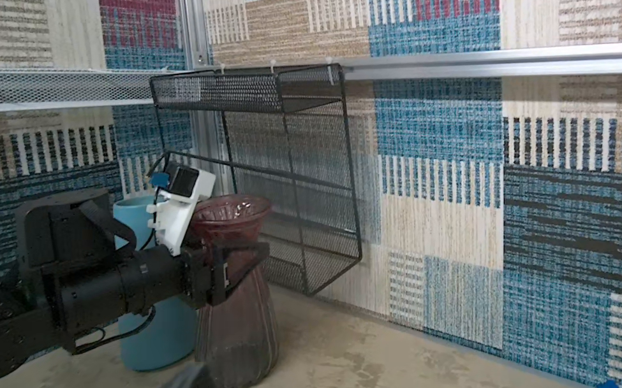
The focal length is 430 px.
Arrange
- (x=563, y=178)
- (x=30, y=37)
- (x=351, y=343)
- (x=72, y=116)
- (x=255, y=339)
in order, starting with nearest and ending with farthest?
1. (x=563, y=178)
2. (x=255, y=339)
3. (x=351, y=343)
4. (x=30, y=37)
5. (x=72, y=116)

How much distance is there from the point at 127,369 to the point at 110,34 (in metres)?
0.52

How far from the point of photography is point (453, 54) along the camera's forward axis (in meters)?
0.50

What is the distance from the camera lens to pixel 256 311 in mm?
601

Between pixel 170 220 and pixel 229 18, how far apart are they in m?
0.47

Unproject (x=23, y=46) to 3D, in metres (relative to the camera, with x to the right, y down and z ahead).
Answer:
(-0.421, -0.219, 0.776)

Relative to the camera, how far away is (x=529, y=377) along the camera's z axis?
521 millimetres

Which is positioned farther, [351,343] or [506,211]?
[351,343]

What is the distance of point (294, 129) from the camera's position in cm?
81.3

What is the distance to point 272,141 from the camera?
0.85 metres

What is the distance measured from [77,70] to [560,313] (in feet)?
2.66

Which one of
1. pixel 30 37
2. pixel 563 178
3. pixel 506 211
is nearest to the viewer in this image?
pixel 563 178

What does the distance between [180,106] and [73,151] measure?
0.20m

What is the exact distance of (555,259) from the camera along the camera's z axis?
518 millimetres

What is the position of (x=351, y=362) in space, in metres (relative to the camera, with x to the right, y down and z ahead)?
(0.063, 0.215, 0.624)

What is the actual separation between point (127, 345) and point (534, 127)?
61.1 cm

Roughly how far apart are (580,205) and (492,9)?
0.854 feet

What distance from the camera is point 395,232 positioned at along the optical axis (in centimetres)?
69.8

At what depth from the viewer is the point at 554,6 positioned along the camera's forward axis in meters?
0.44

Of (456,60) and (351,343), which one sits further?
(351,343)

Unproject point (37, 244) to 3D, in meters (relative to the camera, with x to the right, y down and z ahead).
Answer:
(-0.223, 0.037, 0.449)

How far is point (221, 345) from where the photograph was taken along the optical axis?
59.2cm

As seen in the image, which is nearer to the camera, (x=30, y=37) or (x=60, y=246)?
(x=60, y=246)
